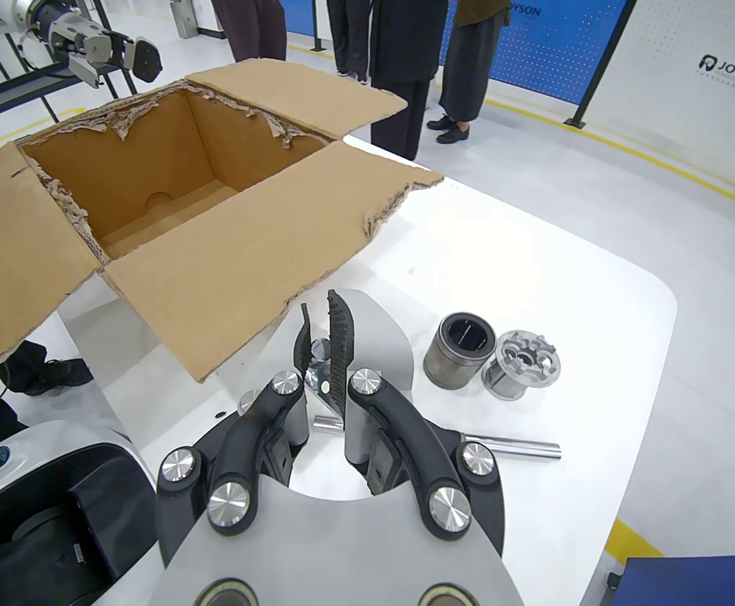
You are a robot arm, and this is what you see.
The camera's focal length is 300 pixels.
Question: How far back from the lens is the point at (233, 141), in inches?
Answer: 16 in.

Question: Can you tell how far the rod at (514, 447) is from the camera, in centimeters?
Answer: 27 cm.

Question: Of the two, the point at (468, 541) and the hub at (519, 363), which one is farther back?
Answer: The hub at (519, 363).

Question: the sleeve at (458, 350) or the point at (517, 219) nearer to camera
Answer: The sleeve at (458, 350).

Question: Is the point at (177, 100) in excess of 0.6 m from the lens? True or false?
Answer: False.

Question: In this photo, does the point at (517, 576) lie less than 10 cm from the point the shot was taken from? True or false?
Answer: False.

